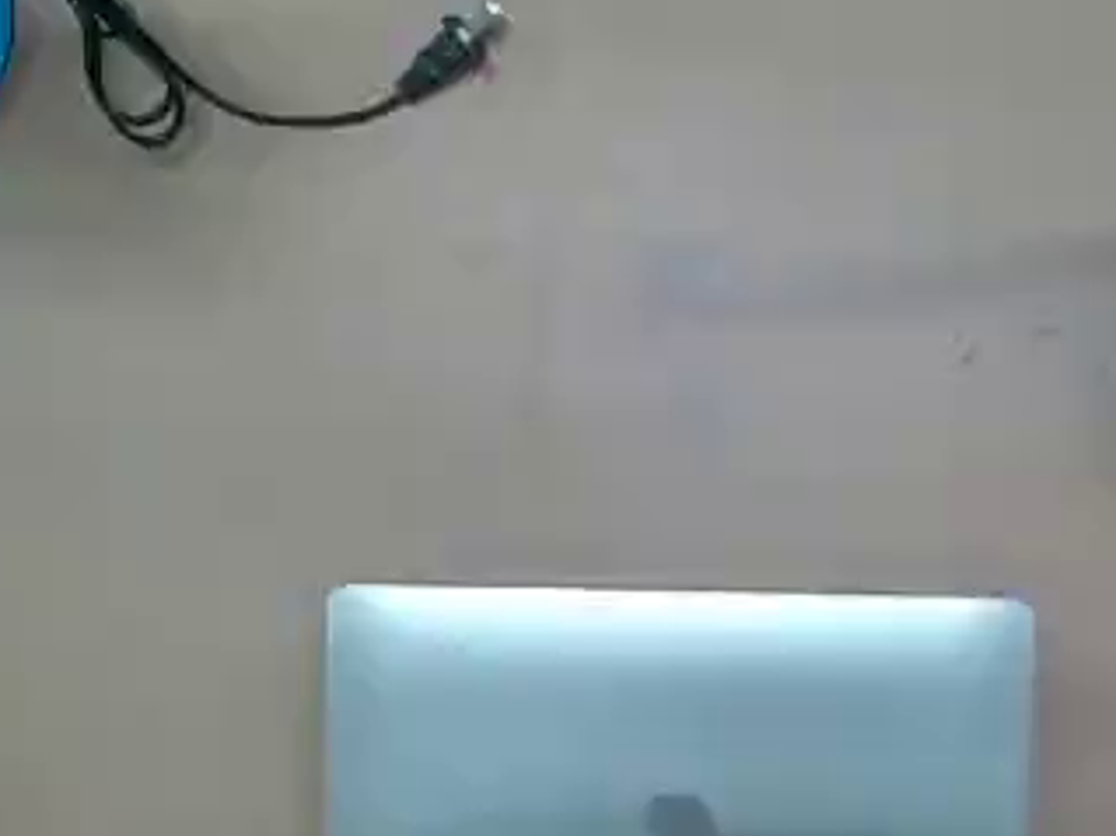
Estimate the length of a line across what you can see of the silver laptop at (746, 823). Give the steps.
Actual span ~ 30.4 cm
Edge pixels: (330, 823), (1026, 823)
Span in pixels = 1026 - 330 = 696 px
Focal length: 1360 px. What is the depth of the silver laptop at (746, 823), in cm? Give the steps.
Distance from the camera = focal length * actual span / span in pixels = 1360 * 30.4 / 696 = 59.4 cm
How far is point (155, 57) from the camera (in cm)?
56.6
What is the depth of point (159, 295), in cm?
57.8
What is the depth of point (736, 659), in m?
0.584
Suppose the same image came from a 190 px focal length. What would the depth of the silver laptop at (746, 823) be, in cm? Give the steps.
Distance from the camera = focal length * actual span / span in pixels = 190 * 30.4 / 696 = 8.3 cm
